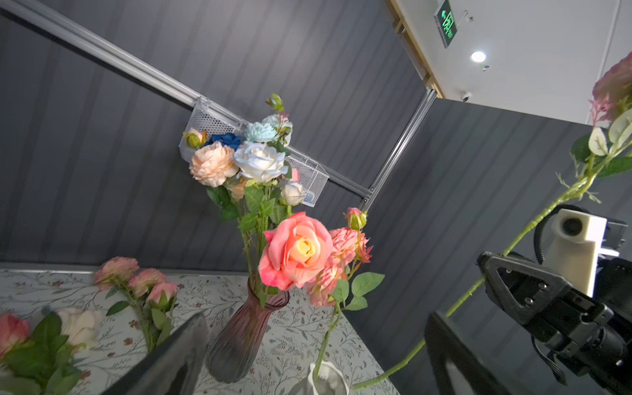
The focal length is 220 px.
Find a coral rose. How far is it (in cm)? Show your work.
Location: (297, 251)
Endpoints: (260, 274), (327, 231)
Apparent span = √((327 − 260)² + (274 − 231)²) = 80 px
Real span ≈ 8.6 cm
Distance = focal length × real span ÷ apparent span = 220 × 8.6 ÷ 80 = 23.6 cm
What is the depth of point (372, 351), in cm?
87.8
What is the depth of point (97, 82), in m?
0.427
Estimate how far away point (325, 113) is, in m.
0.726
